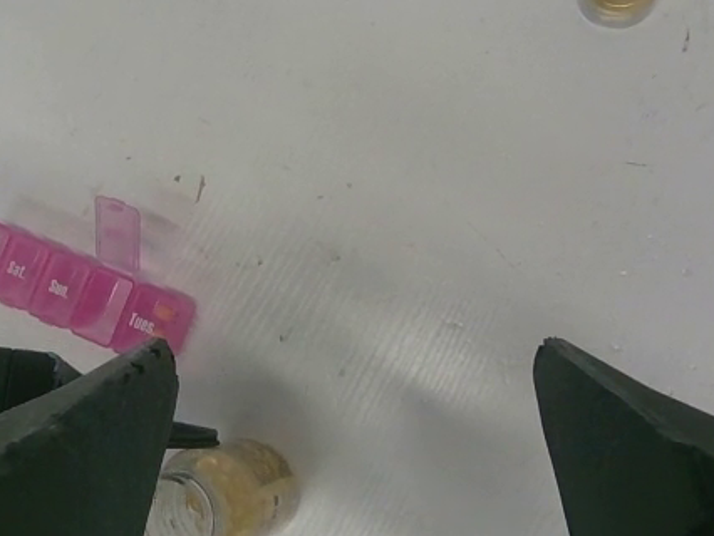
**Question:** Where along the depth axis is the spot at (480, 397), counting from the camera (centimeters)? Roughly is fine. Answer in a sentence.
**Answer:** In camera coordinates, the spot at (480, 397) has a depth of 31 centimeters.

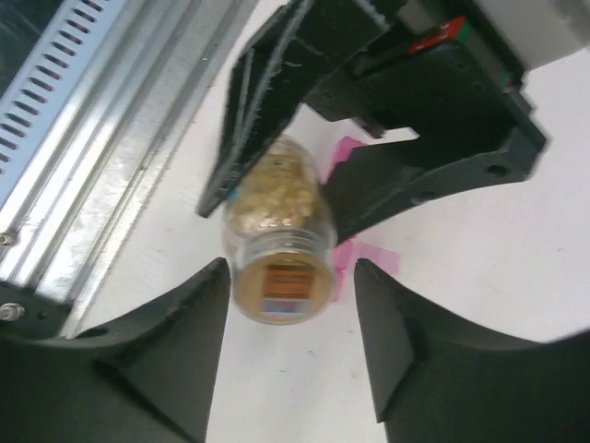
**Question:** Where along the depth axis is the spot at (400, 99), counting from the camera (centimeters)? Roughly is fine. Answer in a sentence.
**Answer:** In camera coordinates, the spot at (400, 99) has a depth of 14 centimeters.

